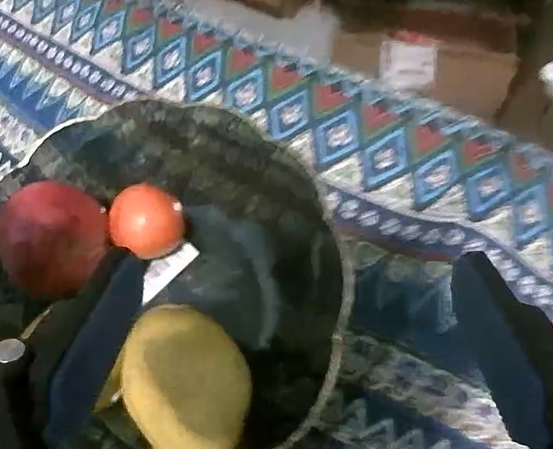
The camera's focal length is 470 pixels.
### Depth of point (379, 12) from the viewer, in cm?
about 66.8 cm

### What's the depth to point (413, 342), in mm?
about 233 mm

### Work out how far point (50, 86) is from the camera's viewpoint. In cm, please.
about 36.2 cm

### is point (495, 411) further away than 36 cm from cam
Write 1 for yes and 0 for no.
0

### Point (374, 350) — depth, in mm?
about 236 mm

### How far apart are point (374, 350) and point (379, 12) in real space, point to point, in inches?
about 23.3 in

